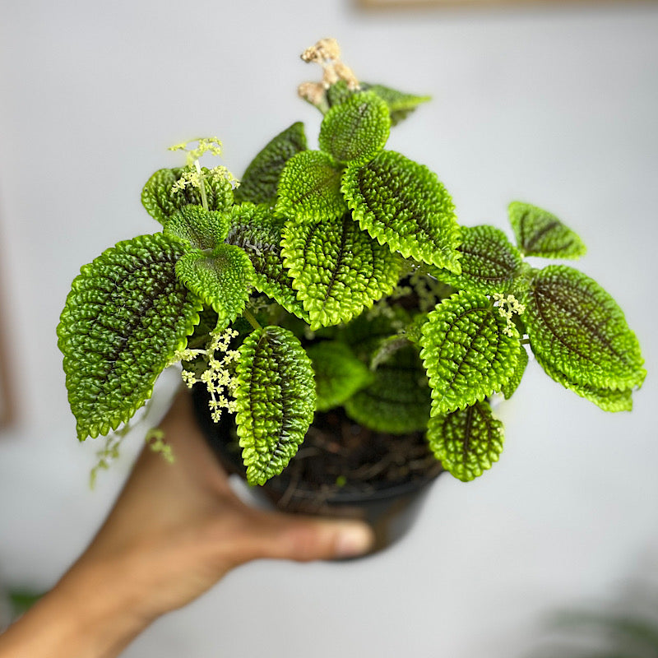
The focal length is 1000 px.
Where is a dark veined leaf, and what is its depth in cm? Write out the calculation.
Position in the image: (122, 329)
Edges: (81, 439), (159, 234)
Apparent size = sqrt((159 - 81)^2 + (439 - 234)^2) = 219 px
Actual size: about 8.4 cm
Depth = focal length * actual size / apparent size = 1000 * 8.4 / 219 = 38.4 cm
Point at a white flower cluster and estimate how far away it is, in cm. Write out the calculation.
Position in the image: (507, 309)
Edges: (502, 293), (513, 335)
Apparent size = sqrt((513 - 502)^2 + (335 - 293)^2) = 43 px
Actual size: about 1.8 cm
Depth = focal length * actual size / apparent size = 1000 * 1.8 / 43 = 41.9 cm
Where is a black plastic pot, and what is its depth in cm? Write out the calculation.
Position in the image: (311, 498)
Edges: (197, 419), (412, 521)
Apparent size = sqrt((412 - 197)^2 + (521 - 419)^2) = 238 px
Actual size: about 12.2 cm
Depth = focal length * actual size / apparent size = 1000 * 12.2 / 238 = 51.3 cm
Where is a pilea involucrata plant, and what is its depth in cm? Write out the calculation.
Position in the image: (337, 294)
Edges: (74, 282), (621, 311)
Apparent size = sqrt((621 - 74)^2 + (311 - 282)^2) = 548 px
Actual size: about 21.9 cm
Depth = focal length * actual size / apparent size = 1000 * 21.9 / 548 = 40.0 cm
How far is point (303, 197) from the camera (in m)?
0.400
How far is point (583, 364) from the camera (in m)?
0.402
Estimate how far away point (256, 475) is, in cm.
37.3
